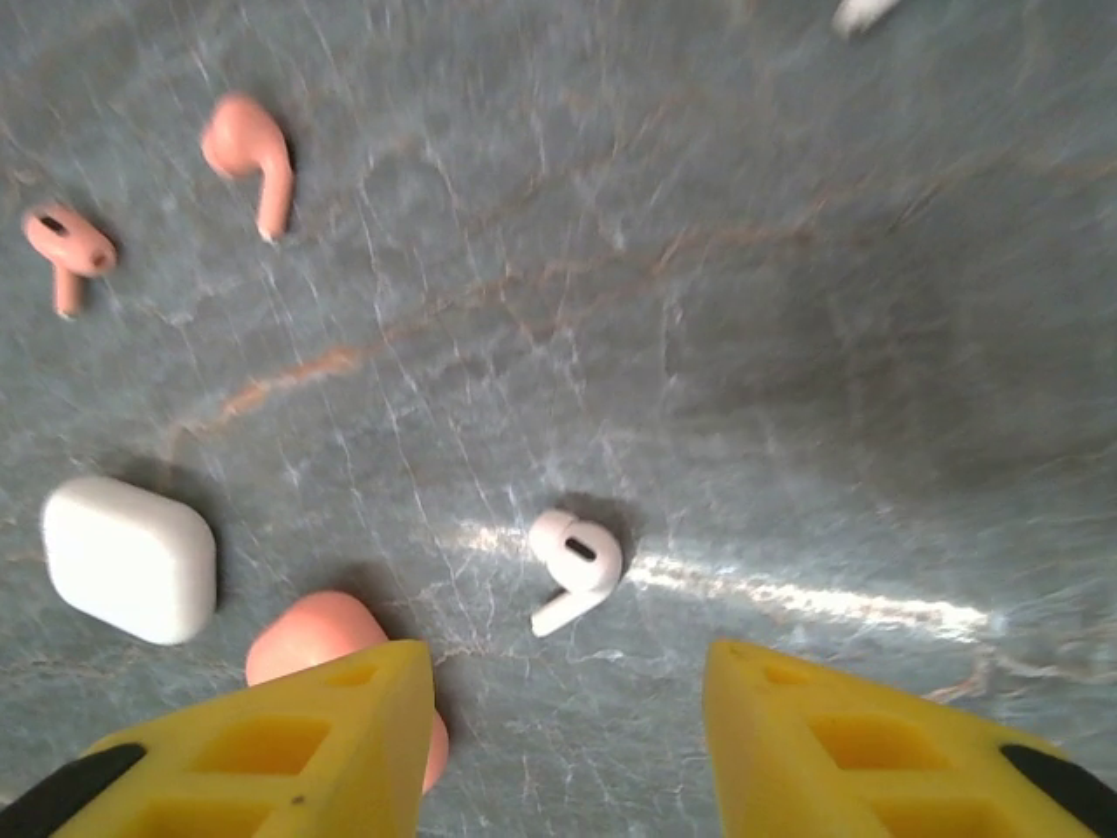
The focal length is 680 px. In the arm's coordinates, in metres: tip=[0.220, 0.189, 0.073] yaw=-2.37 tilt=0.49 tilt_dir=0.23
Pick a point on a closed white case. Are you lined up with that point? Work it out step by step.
Closed white case: pixel (128, 557)
Spot straight below the gripper: (684, 522)
Error right in the image ≈ -0.155 m
Error up in the image ≈ -0.028 m
Image right, in the arm's axes = (cos(yaw), sin(yaw)) = (cos(-2.37), sin(-2.37)) = (-0.717, -0.697)
Image up, in the arm's axes = (-sin(yaw), cos(yaw)) = (0.697, -0.717)
Move = error right · image right + error up · image up = -0.155 · (-0.717, -0.697) + (-0.028) · (0.697, -0.717) = (0.092, 0.128) m
Target = tip + move = (0.220, 0.189) + (0.092, 0.128) = (0.312, 0.317) m
Length of the move = √(0.092² + 0.128²) = 0.158 m
Lined up (within 0.02 m)? 0.158 ≥ 0.02, so no
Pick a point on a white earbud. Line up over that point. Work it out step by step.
White earbud: pixel (575, 557)
Spot straight below the gripper: (684, 522)
Error right in the image ≈ -0.020 m
Error up in the image ≈ -0.007 m
Image right, in the arm's axes = (cos(yaw), sin(yaw)) = (cos(-2.37), sin(-2.37)) = (-0.717, -0.697)
Image up, in the arm's axes = (-sin(yaw), cos(yaw)) = (0.697, -0.717)
Move = error right · image right + error up · image up = -0.020 · (-0.717, -0.697) + (-0.007) · (0.697, -0.717) = (0.009, 0.019) m
Target = tip + move = (0.220, 0.189) + (0.009, 0.019) = (0.229, 0.208) m
Length of the move = √(0.009² + 0.019²) = 0.021 m
Lined up before the move (within 0.02 m)? 0.021 ≥ 0.02, so no
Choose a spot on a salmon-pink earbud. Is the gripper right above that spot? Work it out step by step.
Salmon-pink earbud: pixel (252, 151)
Spot straight below the gripper: (684, 522)
Error right in the image ≈ -0.103 m
Error up in the image ≈ 0.081 m
Image right, in the arm's axes = (cos(yaw), sin(yaw)) = (cos(-2.37), sin(-2.37)) = (-0.717, -0.697)
Image up, in the arm's axes = (-sin(yaw), cos(yaw)) = (0.697, -0.717)
Move = error right · image right + error up · image up = -0.103 · (-0.717, -0.697) + 0.081 · (0.697, -0.717) = (0.130, 0.014) m
Target = tip + move = (0.220, 0.189) + (0.130, 0.014) = (0.350, 0.203) m
Length of the move = √(0.130² + 0.014²) = 0.131 m
Lined up (within 0.02 m)? 0.131 ≥ 0.02, so no
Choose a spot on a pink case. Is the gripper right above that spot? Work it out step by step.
Pink case: pixel (315, 634)
Spot straight below the gripper: (684, 522)
Error right in the image ≈ -0.090 m
Error up in the image ≈ -0.038 m
Image right, in the arm's axes = (cos(yaw), sin(yaw)) = (cos(-2.37), sin(-2.37)) = (-0.717, -0.697)
Image up, in the arm's axes = (-sin(yaw), cos(yaw)) = (0.697, -0.717)
Move = error right · image right + error up · image up = -0.090 · (-0.717, -0.697) + (-0.038) · (0.697, -0.717) = (0.038, 0.090) m
Target = tip + move = (0.220, 0.189) + (0.038, 0.090) = (0.258, 0.279) m
Length of the move = √(0.038² + 0.090²) = 0.098 m
Lined up (within 0.02 m)? 0.098 ≥ 0.02, so no
